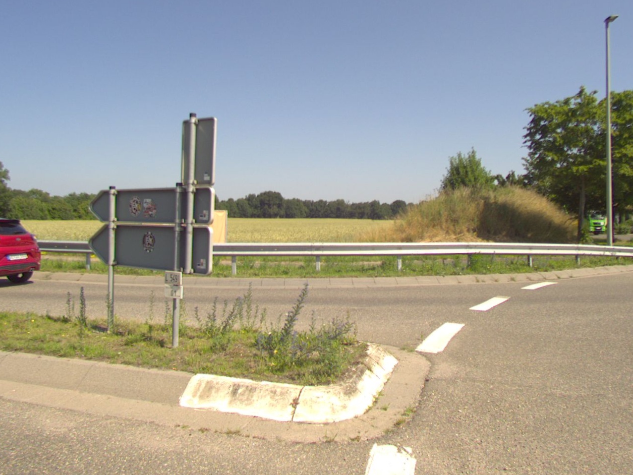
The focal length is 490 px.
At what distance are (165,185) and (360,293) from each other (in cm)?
594

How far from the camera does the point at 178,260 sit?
4.72 metres

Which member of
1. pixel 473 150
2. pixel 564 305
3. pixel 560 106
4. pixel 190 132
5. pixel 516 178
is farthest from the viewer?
pixel 516 178

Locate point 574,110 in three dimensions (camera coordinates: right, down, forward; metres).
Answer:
(11.81, -5.67, 22.66)

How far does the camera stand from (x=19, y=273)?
9.60m

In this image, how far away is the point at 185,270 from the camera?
469 cm

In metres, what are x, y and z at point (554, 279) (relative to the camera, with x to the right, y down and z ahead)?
(5.92, 1.02, 12.53)

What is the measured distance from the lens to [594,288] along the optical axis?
1059 centimetres

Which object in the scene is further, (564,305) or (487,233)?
(487,233)

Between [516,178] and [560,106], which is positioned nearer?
[560,106]

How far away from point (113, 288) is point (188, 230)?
6.98 meters

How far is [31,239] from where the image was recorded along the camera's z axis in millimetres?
9853

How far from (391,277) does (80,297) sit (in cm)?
656

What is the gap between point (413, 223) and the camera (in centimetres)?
2548

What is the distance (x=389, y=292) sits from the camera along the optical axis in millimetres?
10291

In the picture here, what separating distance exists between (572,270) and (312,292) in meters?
7.59

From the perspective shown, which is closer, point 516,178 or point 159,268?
point 159,268

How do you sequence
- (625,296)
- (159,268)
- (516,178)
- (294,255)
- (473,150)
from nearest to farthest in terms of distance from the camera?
(159,268)
(625,296)
(294,255)
(473,150)
(516,178)

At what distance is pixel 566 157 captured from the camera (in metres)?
22.9

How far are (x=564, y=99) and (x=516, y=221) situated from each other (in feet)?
21.2

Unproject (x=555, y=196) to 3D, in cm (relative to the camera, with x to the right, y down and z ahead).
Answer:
(2636, -443, 5493)

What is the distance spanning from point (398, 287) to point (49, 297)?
7.04 meters

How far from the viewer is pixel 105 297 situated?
372 inches
